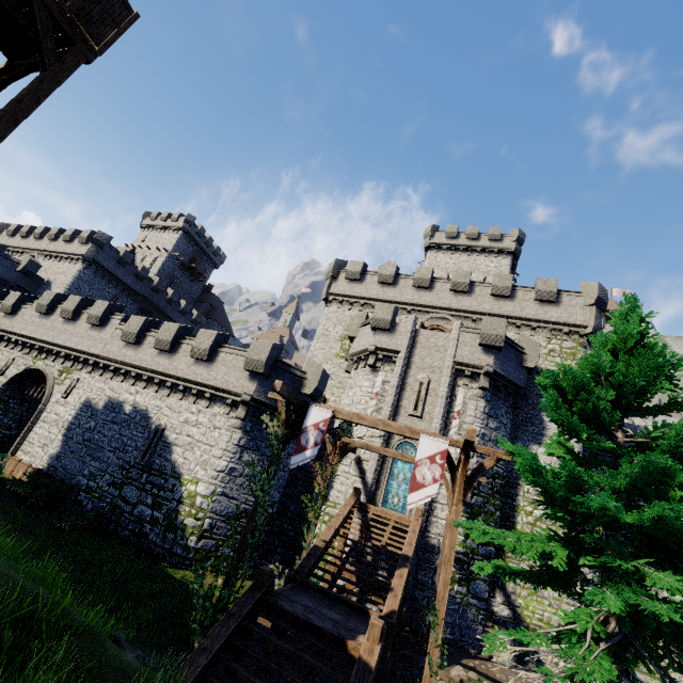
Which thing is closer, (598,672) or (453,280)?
(598,672)

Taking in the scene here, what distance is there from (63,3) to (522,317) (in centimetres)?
2676

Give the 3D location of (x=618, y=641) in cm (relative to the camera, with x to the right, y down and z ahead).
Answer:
(471, 511, 580)

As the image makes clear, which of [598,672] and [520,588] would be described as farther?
[520,588]

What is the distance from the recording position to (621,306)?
344 inches

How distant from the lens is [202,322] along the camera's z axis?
189ft

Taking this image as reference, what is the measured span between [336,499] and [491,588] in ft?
29.8

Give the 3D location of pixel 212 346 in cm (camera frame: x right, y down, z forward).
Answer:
(-770, 29, 2045)

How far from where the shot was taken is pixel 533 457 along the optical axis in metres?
6.62

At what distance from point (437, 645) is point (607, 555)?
4774 mm

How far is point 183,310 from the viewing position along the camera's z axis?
174 ft

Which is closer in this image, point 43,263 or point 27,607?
point 27,607

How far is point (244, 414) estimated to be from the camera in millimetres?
18453

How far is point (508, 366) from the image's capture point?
21.0m

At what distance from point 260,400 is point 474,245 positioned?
34138 millimetres

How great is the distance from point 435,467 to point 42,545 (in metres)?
14.7

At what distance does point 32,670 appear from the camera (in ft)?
11.9

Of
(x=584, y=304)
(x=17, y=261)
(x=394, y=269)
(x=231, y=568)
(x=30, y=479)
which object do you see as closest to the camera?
(x=231, y=568)

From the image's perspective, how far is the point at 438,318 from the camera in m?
26.9

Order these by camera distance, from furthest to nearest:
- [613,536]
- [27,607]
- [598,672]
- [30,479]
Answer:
[30,479] → [613,536] → [598,672] → [27,607]

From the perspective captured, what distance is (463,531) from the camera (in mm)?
17406

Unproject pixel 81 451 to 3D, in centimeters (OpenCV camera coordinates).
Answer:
(-1544, 656, 2030)

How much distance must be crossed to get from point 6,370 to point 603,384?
3534cm
